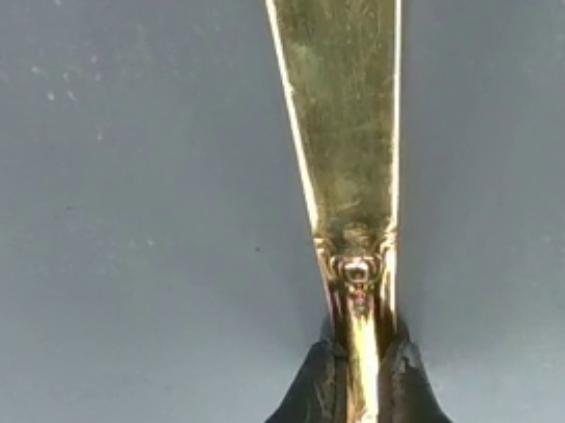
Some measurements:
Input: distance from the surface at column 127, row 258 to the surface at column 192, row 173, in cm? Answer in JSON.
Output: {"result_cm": 2.1}
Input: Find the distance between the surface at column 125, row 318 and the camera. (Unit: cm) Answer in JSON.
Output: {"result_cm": 14.8}
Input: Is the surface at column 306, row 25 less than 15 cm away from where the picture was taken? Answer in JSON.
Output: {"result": true}
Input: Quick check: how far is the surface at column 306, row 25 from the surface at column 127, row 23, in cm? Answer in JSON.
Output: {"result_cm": 2.5}
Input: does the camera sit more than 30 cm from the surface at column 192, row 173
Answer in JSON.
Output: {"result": false}
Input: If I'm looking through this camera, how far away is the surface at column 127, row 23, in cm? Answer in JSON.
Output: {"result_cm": 11.7}
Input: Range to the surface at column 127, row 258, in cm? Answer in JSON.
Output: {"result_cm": 14.0}
